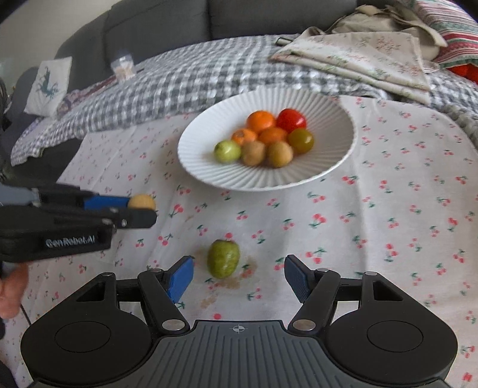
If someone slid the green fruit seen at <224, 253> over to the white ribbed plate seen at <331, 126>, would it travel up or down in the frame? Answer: up
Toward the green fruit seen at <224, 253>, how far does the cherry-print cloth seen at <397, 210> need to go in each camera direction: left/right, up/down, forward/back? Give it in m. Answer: left by 0.173 meters; down by 0.034 meters; back by 0.006 meters
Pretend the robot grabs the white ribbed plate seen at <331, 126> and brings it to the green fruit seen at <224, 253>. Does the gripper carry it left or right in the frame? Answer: left
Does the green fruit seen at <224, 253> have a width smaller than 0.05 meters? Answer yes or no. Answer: yes
